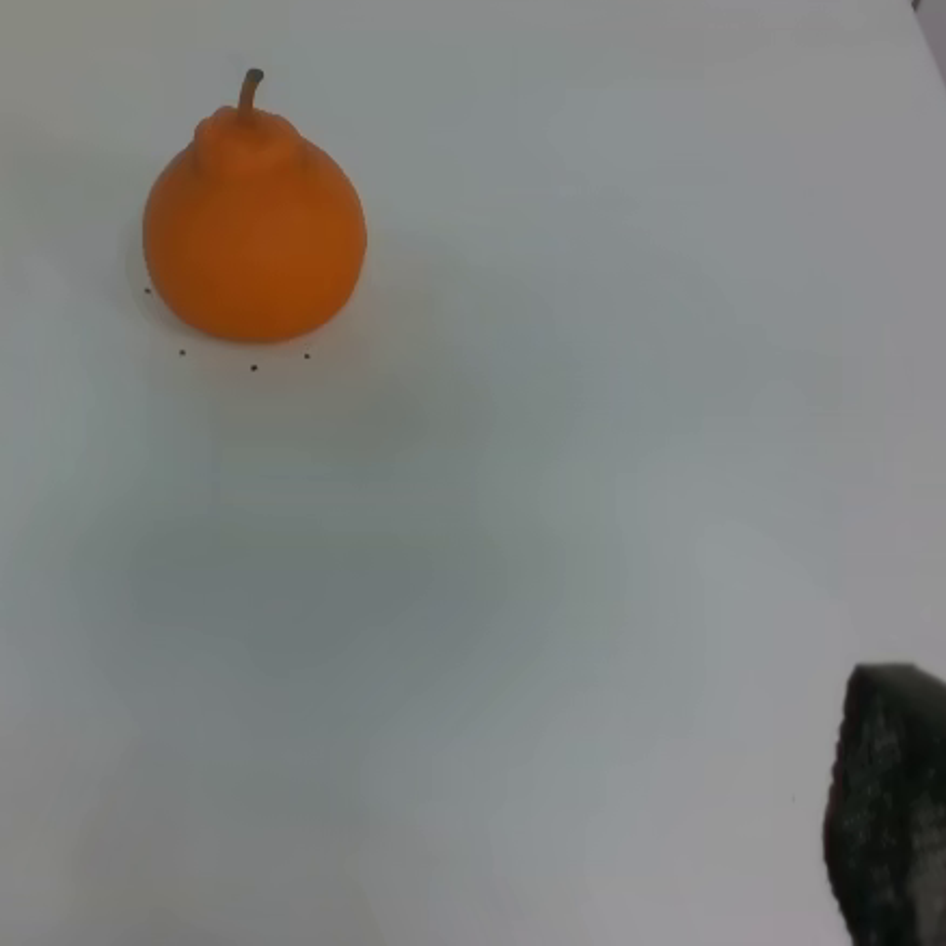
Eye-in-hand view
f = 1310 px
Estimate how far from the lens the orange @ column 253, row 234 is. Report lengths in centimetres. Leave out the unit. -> 47.0
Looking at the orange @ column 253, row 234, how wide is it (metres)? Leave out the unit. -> 0.082
